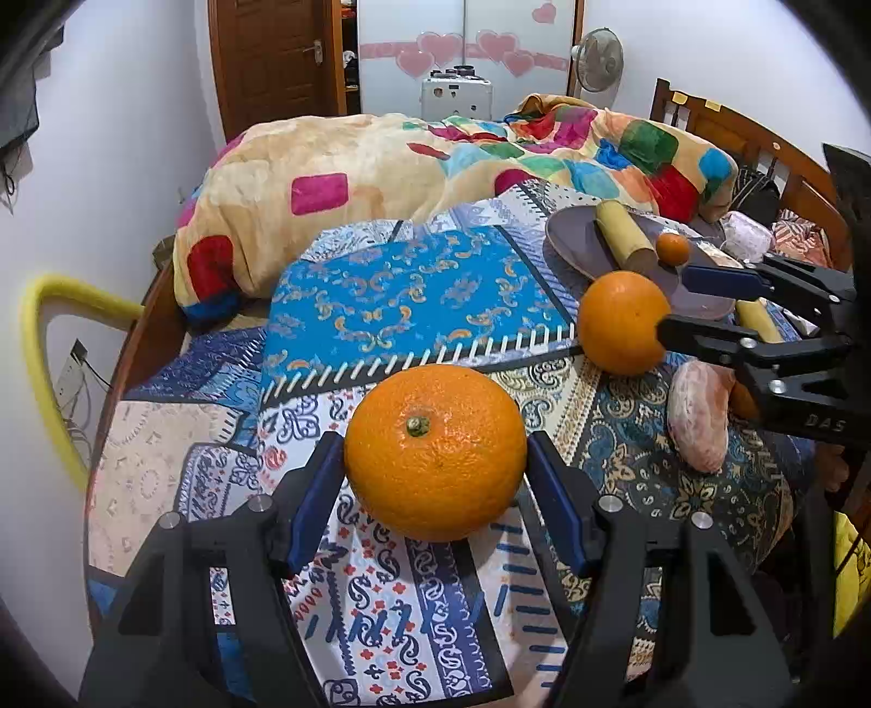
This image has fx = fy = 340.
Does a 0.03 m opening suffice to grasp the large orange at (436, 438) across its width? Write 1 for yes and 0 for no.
0
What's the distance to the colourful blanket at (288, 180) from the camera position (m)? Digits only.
0.459
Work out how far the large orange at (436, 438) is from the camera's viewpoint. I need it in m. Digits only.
0.097
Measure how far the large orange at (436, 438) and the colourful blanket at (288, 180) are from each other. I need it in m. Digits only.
0.532
